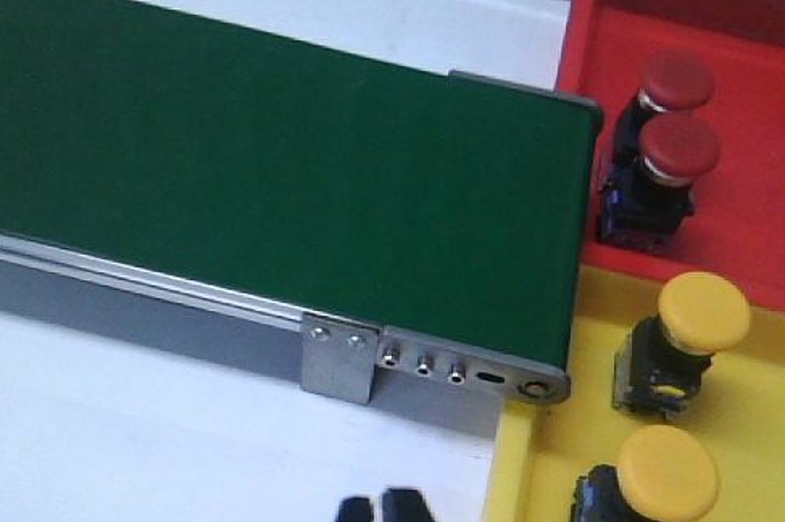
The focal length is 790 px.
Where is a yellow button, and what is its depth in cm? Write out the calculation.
Position in the image: (666, 474)
Edge pixels: (634, 508), (699, 443)
Span in pixels = √((699 - 634)² + (508 - 443)²) = 92 px
Physical span ≈ 3.6 cm
Depth = focal length · physical span / span in pixels = 790 · 3.6 / 92 = 30.9 cm
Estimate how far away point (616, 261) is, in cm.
39.5
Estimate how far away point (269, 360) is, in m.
0.388
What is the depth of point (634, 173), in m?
0.407
